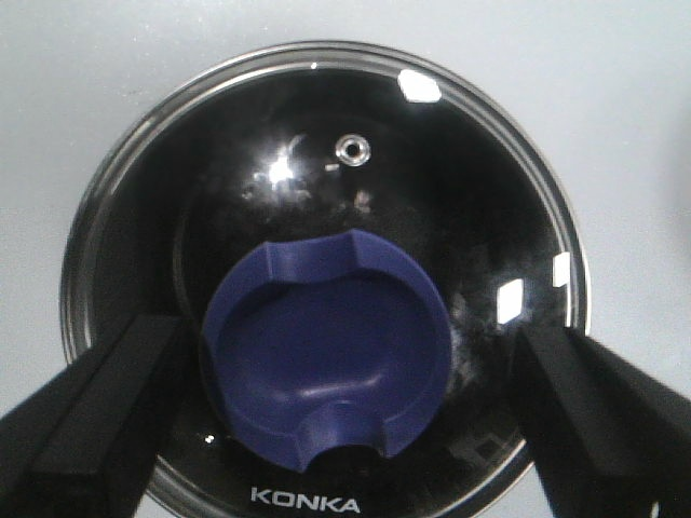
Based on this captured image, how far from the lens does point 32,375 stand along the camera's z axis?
0.865 feet

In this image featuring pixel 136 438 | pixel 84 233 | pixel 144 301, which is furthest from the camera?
pixel 144 301

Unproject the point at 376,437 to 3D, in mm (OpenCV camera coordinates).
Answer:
(7, 48, 127)

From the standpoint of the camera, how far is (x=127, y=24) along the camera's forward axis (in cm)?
24.8

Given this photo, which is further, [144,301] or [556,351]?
[144,301]

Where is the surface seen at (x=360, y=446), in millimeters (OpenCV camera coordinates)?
(3, 51, 127)

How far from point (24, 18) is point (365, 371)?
0.23 m

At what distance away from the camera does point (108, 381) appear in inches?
3.26

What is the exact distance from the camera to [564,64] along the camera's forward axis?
257 millimetres

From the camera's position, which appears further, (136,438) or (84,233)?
(84,233)

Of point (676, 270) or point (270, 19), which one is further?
point (676, 270)

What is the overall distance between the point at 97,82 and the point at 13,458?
0.727ft

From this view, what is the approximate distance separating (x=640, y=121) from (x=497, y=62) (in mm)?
77

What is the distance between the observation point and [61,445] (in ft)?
0.23

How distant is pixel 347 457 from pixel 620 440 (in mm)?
74

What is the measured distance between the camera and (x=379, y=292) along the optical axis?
12.8cm

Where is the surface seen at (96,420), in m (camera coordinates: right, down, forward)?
(-0.035, 0.026, 0.075)

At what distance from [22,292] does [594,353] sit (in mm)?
262

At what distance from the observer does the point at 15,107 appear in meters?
0.25

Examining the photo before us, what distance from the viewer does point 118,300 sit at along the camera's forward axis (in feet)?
0.62

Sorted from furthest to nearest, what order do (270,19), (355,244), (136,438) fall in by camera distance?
1. (270,19)
2. (355,244)
3. (136,438)

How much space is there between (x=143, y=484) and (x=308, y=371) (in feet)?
0.16

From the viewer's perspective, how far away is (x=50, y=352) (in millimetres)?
263
